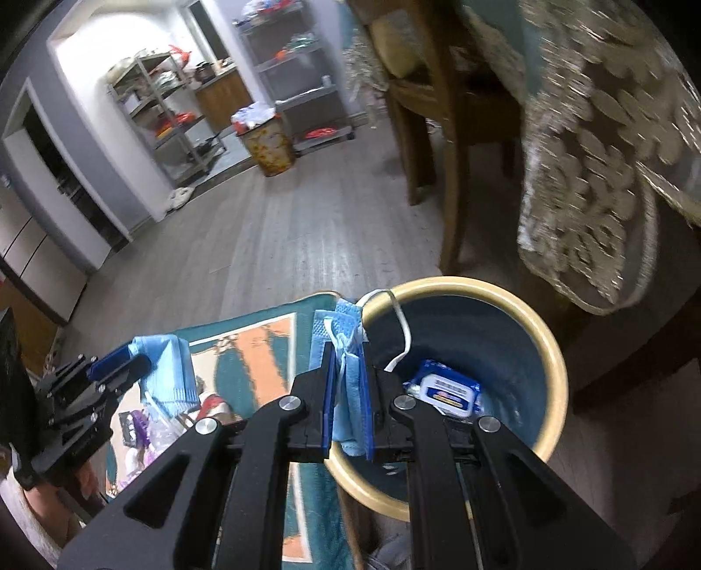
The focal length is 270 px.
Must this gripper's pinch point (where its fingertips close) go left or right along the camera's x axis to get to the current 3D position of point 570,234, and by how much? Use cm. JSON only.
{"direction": "right", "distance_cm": 17.9}

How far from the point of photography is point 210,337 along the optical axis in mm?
410

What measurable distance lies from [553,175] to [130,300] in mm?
1657

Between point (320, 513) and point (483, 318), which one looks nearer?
point (320, 513)

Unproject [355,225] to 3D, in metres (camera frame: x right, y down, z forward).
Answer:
(0.027, -0.193, 0.829)

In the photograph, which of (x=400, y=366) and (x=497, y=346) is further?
(x=400, y=366)

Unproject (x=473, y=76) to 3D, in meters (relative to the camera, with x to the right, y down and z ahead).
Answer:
(0.195, -0.325, 0.287)

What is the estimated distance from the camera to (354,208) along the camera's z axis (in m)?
0.886

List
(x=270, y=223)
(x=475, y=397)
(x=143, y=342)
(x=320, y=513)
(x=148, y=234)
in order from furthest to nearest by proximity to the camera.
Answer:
1. (x=148, y=234)
2. (x=270, y=223)
3. (x=475, y=397)
4. (x=320, y=513)
5. (x=143, y=342)

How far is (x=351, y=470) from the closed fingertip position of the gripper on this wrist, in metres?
0.159

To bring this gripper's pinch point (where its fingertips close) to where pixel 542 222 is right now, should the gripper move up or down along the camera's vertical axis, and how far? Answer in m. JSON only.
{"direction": "up", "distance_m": 0.096}

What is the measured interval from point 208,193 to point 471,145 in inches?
66.61

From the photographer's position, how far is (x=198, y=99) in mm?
2284

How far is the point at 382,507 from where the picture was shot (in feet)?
0.580

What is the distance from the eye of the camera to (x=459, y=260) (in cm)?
62.8

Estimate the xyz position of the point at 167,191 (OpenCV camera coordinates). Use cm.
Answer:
(-147.6, -78.2, 174.6)

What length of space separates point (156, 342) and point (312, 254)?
25.73 inches

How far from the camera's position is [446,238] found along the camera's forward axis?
537mm

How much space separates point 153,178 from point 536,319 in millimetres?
2388

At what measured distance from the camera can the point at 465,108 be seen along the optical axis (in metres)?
0.295

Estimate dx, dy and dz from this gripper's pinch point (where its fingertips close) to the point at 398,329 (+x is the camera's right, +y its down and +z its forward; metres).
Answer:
(0.065, 0.017, 0.213)

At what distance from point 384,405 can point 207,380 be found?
380 millimetres

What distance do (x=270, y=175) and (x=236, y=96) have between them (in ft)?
7.115

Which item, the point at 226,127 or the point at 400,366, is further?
the point at 226,127

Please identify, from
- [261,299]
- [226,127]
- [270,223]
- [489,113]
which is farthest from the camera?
[226,127]

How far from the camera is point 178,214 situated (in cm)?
156.5

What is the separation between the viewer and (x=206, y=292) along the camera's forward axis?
0.886 m
